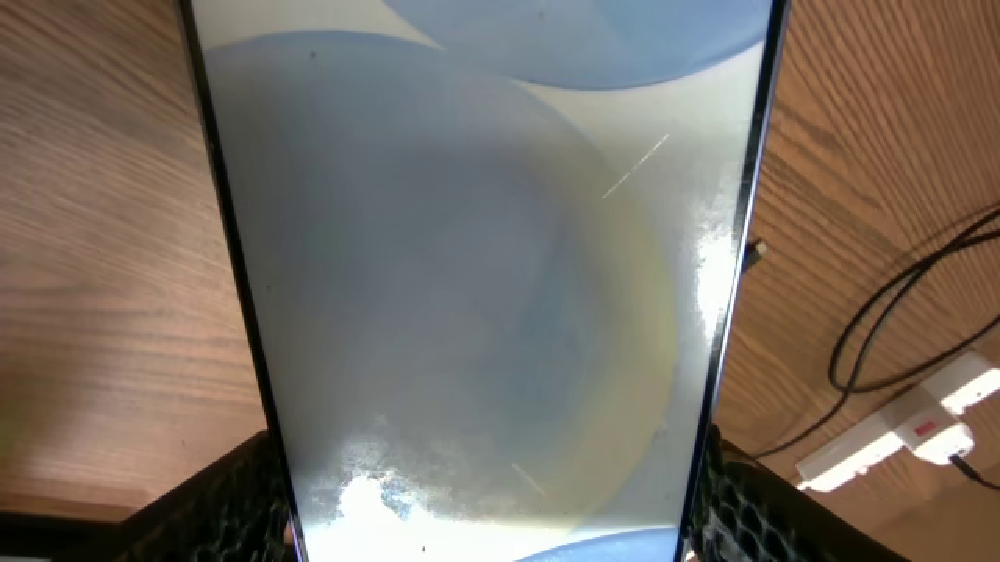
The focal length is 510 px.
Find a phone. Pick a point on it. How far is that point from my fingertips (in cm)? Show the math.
Where the fingertips would meet: pixel (496, 461), depth ~ 9.5 cm
Phone: pixel (485, 155), depth ~ 6.7 cm
Ahead = object depth - fingertip depth = 6.7 - 9.5 = -2.8 cm
Right of the fingertips ~ -0.1 cm
Down from the fingertips ~ -5.0 cm
Distance = sqrt(ahead**2 + right**2 + down**2) = sqrt((-2.8)**2 + (-0.1)**2 + (-5.0)**2) = 5.7 cm
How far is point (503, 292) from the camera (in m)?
0.075
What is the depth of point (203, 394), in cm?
29.5
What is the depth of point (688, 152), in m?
0.067
